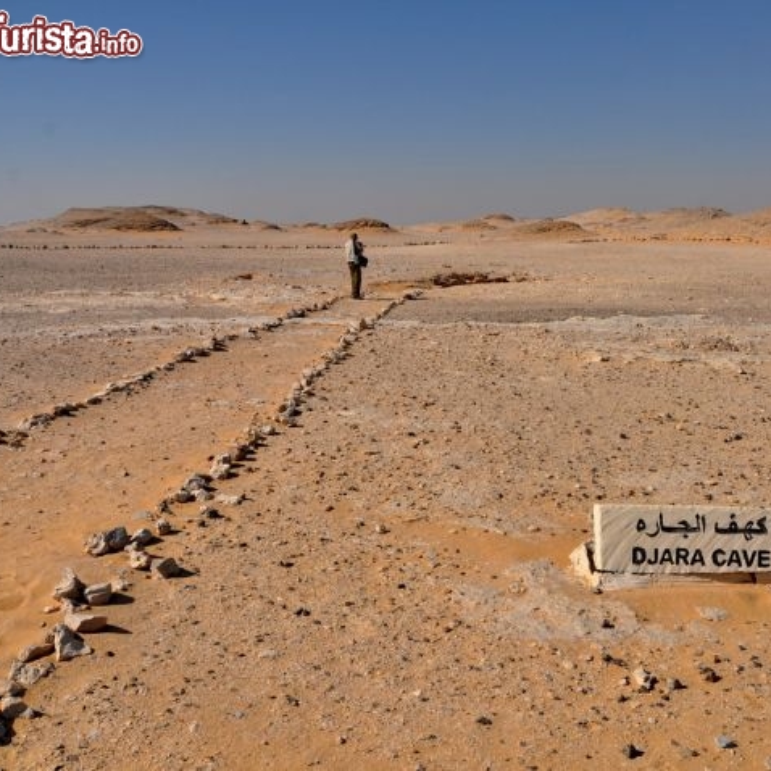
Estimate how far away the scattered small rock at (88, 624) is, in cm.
430.1
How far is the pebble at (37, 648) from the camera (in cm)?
411.7
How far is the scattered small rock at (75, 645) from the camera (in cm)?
411.7
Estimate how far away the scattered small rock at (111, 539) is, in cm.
530.1
